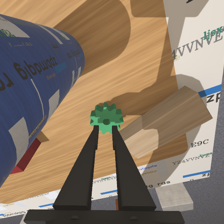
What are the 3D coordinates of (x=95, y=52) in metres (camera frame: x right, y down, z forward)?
(-0.020, -0.067, 0.124)

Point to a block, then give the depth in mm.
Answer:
(165, 122), 150 mm

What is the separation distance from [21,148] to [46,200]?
16.86 inches

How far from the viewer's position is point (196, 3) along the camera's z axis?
0.361 feet

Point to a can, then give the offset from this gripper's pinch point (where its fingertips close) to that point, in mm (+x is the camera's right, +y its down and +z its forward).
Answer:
(4, 96), offset (-15, -24, -125)

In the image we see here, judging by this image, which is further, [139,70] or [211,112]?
[211,112]

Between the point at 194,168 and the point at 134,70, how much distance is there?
0.27 metres

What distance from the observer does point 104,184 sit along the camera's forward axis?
0.945 ft

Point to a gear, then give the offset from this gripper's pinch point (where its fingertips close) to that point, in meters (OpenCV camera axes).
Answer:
[106,114], offset (0.002, -0.017, 0.004)

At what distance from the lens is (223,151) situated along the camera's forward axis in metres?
1.25

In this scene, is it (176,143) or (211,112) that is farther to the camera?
(176,143)

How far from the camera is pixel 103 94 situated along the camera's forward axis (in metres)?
0.15

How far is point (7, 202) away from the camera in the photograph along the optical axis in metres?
0.32

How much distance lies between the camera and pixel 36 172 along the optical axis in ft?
0.79

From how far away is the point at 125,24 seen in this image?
112 mm

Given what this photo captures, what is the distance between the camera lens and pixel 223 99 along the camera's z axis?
90.2 cm

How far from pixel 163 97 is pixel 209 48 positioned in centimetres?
7.0

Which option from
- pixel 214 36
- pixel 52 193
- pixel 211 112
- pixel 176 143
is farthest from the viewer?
pixel 52 193

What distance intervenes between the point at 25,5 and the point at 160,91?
17.3 centimetres

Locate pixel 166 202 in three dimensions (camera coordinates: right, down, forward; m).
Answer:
(0.548, 0.920, 1.167)
